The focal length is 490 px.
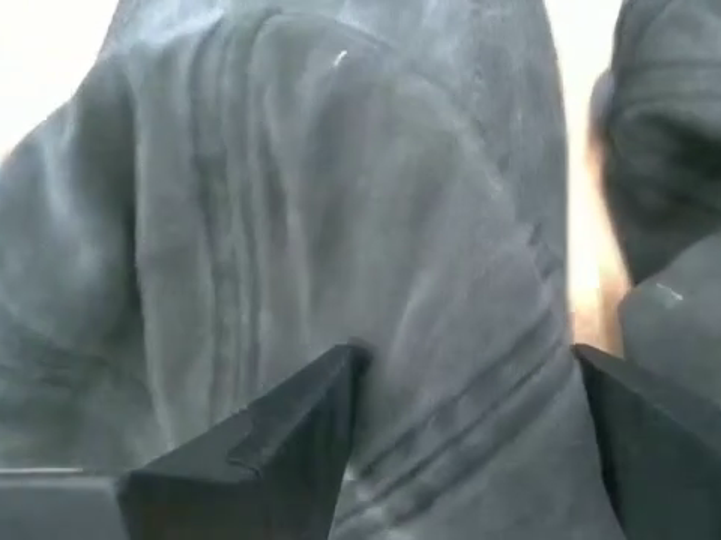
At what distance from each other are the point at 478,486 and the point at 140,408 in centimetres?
8.8

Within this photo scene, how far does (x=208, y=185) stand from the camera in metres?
0.114

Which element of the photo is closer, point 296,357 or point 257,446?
point 257,446

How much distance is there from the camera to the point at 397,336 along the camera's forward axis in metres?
0.097

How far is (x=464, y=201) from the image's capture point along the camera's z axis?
9.5 cm

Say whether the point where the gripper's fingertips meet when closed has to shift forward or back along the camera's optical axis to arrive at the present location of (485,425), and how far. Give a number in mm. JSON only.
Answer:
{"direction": "back", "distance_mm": 20}

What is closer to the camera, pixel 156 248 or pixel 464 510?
pixel 464 510

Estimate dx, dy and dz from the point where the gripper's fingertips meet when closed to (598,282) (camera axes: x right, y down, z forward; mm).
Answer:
(48, -16, 28)

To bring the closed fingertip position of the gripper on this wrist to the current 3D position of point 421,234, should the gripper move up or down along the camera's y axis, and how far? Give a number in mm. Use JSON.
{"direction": "up", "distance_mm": 27}

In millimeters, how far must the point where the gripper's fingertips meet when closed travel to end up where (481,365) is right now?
19

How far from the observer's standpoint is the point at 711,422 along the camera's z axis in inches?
2.45

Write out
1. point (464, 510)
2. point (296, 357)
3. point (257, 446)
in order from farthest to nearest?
point (296, 357), point (464, 510), point (257, 446)

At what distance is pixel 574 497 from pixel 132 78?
12.7 centimetres

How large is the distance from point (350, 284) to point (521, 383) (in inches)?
1.58

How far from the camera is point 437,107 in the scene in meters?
0.100

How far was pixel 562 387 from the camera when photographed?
0.088 meters

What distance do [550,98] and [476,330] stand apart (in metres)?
0.070

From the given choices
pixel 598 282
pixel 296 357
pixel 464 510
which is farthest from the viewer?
pixel 598 282

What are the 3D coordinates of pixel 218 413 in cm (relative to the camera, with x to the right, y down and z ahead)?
(-3.3, 3.4, 11.7)

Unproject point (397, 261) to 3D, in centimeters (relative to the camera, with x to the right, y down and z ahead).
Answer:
(0.8, -0.2, 9.9)

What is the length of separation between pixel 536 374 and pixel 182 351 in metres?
0.081

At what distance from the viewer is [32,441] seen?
0.430ft

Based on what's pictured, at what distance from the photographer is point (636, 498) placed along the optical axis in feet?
0.246

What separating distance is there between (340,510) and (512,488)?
0.114 feet

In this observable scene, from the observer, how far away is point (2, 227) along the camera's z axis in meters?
0.123

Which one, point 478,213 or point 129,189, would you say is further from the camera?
point 129,189

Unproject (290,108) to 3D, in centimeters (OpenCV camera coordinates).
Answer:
(-1.5, -3.4, 10.6)
